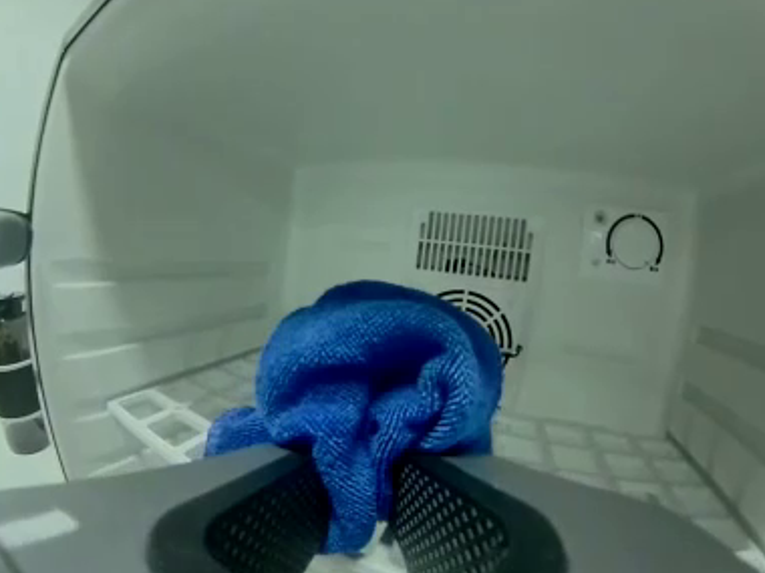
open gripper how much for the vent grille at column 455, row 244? 0.048m
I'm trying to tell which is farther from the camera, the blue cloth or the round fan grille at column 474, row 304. the round fan grille
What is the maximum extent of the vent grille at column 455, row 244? 0.088m
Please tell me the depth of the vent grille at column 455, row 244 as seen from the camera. 0.230m
